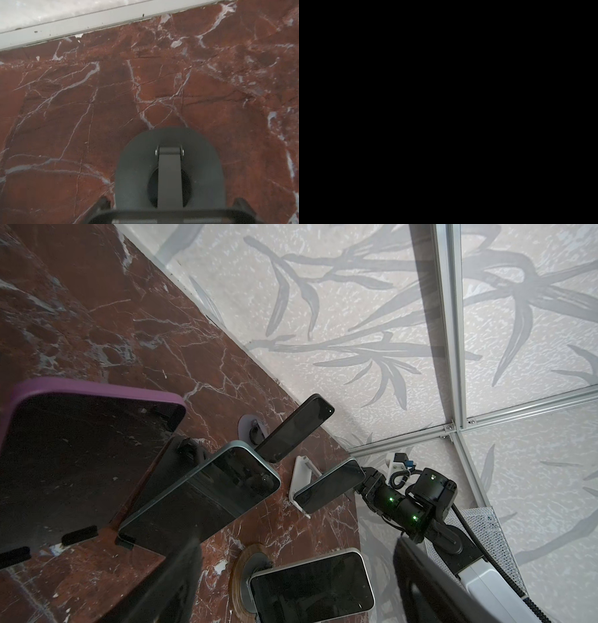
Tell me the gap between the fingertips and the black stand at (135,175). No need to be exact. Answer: about 6 centimeters
